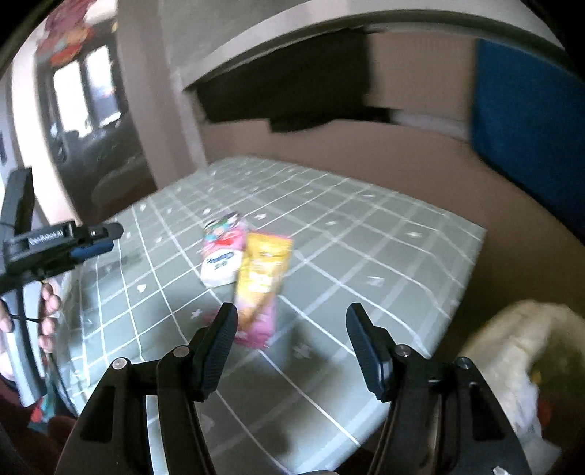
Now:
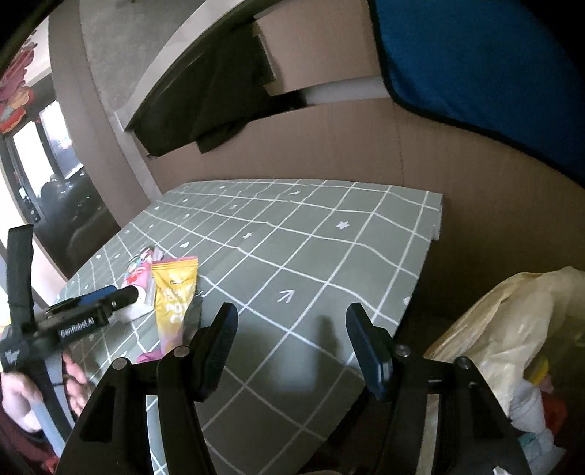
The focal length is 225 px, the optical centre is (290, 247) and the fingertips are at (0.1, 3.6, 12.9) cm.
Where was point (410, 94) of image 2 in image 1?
[485, 146]
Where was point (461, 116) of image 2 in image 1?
[519, 175]
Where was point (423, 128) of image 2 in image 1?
[486, 175]
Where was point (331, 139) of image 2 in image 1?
[408, 158]
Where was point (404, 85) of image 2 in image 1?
[482, 138]
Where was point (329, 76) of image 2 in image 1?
[422, 107]
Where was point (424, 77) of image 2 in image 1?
[499, 137]
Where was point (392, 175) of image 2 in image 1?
[452, 204]
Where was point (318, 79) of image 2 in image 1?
[411, 106]
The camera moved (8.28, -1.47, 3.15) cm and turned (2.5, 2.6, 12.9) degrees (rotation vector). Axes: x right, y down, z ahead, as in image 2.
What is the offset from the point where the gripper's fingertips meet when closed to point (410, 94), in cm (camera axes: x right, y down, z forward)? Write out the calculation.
In image 1: (485, 146)
Lens distortion: too large to triangulate
Depth ≈ 16.3 cm
Right of the camera ≈ 12.1 cm
Down from the camera ≈ -15.4 cm
Offset = (right, down, depth) − fingertips = (12.1, -15.4, 16.3) − (0.1, 3.6, 12.9) = (12.0, -19.0, 3.4) cm
Is that point where the fingertips would close? no
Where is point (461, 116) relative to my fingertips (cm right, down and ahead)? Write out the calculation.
In image 1: (519, 175)
Lens distortion: too large to triangulate
Depth ≈ 14.5 cm
Right of the camera ≈ 16.9 cm
Down from the camera ≈ -13.0 cm
Offset = (right, down, depth) − fingertips = (16.9, -13.0, 14.5) − (0.1, 3.6, 12.9) = (16.8, -16.6, 1.6) cm
Is that point where the fingertips would close? no
